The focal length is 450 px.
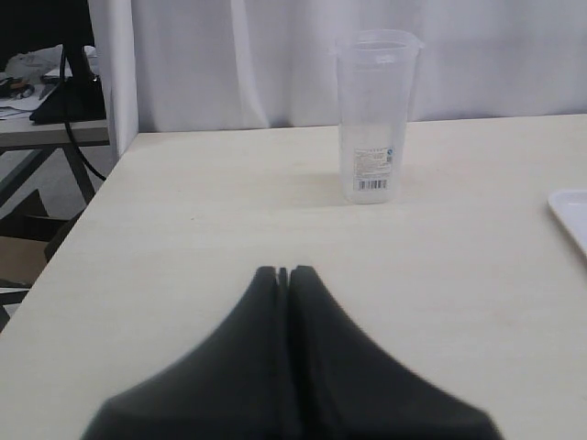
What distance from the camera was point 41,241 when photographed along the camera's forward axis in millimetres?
1170

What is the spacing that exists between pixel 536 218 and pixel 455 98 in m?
0.271

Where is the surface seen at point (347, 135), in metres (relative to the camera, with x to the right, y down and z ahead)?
(0.057, -0.067, 0.468)

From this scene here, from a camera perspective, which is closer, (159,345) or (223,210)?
(159,345)

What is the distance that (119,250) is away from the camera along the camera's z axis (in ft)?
1.481

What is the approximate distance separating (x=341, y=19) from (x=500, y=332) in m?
0.437

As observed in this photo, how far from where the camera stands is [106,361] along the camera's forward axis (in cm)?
33.9

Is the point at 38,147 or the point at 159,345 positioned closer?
the point at 159,345

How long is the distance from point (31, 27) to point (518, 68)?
2.979ft

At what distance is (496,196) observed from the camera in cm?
50.0

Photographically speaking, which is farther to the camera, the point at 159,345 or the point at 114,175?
the point at 114,175

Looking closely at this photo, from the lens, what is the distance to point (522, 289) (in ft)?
1.247

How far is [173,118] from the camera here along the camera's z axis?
678mm

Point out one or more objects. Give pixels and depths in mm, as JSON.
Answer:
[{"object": "container", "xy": [374, 116], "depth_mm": 442}]

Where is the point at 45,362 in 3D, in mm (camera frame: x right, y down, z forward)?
(-184, 122, 341)

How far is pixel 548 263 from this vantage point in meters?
0.406

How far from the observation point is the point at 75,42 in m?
0.734

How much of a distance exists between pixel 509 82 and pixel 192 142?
0.469 metres
